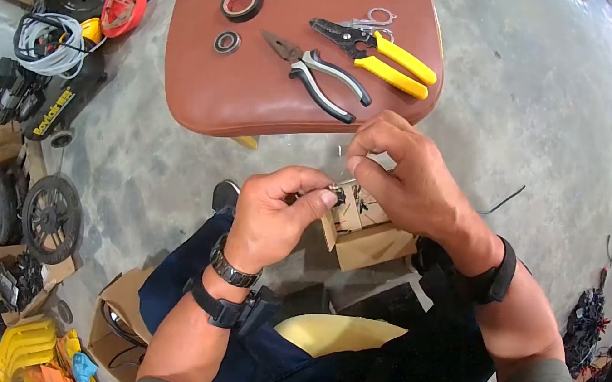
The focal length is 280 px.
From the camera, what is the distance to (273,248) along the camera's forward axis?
0.833 ft

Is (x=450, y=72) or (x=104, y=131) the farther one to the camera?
(x=104, y=131)

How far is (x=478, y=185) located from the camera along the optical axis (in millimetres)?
717

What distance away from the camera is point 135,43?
0.839m

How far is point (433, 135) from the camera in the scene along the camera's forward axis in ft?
2.366

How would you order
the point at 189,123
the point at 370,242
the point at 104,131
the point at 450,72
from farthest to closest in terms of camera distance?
the point at 104,131 > the point at 450,72 > the point at 370,242 > the point at 189,123

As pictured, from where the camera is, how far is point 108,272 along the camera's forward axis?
0.929 m

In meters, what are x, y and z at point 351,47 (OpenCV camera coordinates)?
(0.053, -0.172, 0.299)

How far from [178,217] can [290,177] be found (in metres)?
0.714

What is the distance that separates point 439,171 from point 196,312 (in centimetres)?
28.2

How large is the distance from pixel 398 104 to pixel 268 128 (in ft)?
0.524

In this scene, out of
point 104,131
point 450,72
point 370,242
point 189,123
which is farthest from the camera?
point 104,131

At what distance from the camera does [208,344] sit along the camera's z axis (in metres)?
0.268

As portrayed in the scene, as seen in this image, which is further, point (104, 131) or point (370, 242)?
point (104, 131)

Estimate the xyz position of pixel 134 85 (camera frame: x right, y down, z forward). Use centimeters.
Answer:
(-64.1, -40.7, 85.1)

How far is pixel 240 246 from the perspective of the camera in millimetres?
260

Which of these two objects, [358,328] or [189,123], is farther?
[358,328]

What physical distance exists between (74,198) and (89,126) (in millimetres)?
308

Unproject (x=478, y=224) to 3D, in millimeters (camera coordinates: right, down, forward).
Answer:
(159, 29, 219)

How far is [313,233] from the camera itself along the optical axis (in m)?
0.841

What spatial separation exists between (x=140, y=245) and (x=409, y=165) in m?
0.989

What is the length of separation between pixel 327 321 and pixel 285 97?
0.460 metres

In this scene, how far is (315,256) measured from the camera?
0.824m
